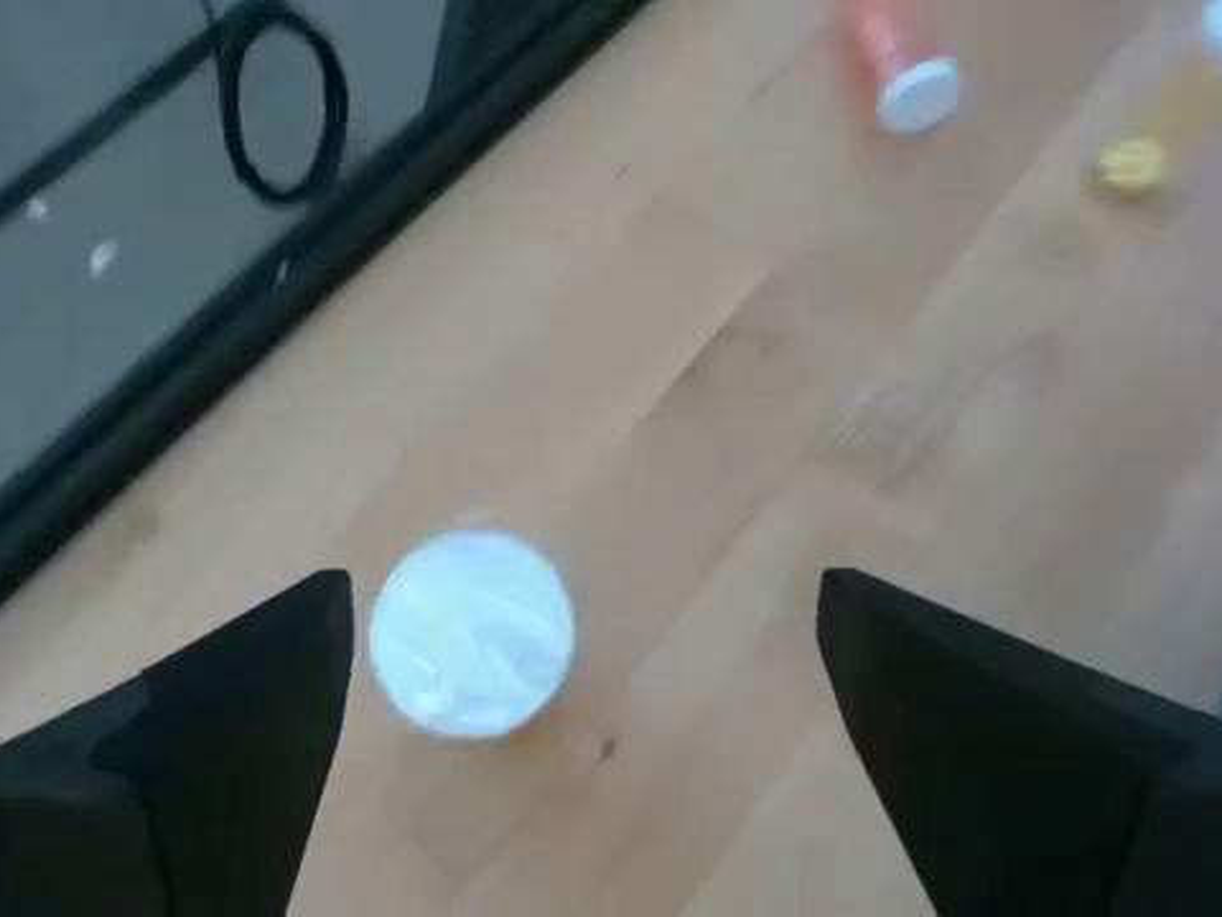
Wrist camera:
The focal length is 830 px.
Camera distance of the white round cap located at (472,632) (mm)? About 178 millimeters.
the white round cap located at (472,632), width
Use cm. About 4.4 centimeters across.
